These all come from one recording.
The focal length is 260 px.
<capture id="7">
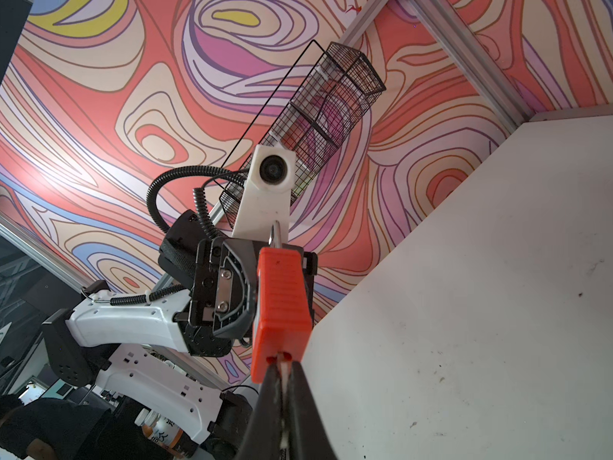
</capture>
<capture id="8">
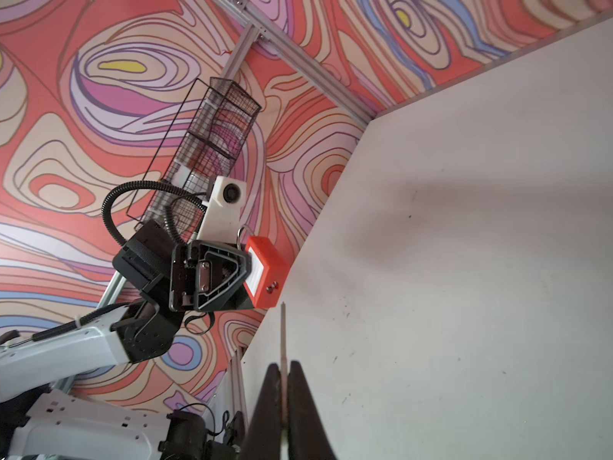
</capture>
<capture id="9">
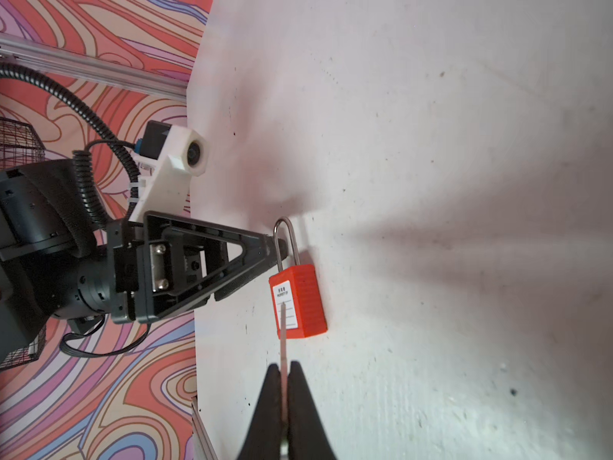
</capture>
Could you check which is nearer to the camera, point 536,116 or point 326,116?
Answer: Point 536,116.
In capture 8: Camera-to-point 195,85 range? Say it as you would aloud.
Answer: Sixty-two centimetres.
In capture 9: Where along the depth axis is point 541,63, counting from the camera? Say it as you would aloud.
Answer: Nine centimetres.
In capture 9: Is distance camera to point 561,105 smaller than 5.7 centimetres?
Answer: No.
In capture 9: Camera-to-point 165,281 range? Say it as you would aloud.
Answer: Sixteen centimetres.
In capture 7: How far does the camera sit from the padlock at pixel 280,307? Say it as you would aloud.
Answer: Ten centimetres.
